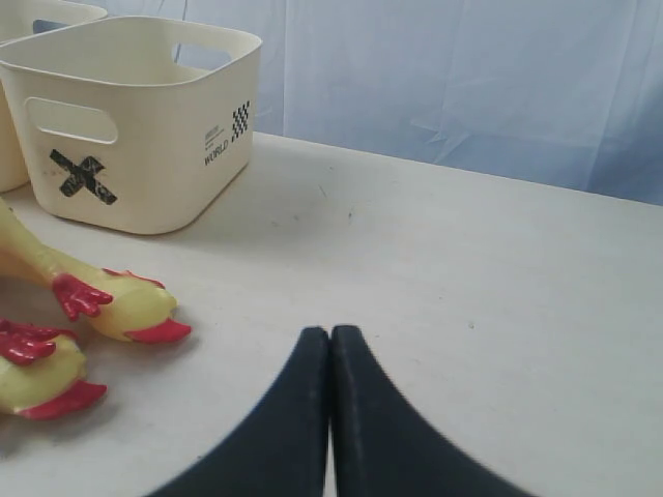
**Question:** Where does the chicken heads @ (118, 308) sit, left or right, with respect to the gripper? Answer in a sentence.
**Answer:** In this image, the chicken heads @ (118, 308) sit on the gripper's left.

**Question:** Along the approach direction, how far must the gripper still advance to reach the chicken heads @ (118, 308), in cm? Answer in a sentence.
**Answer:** Along where the gripper points, the separation between its tips and the chicken heads @ (118, 308) is 18.8 centimeters.

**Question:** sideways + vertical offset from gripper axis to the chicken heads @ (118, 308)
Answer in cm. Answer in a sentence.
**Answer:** It's 13.2 centimeters left and 9.0 centimeters down in the gripper's frame.

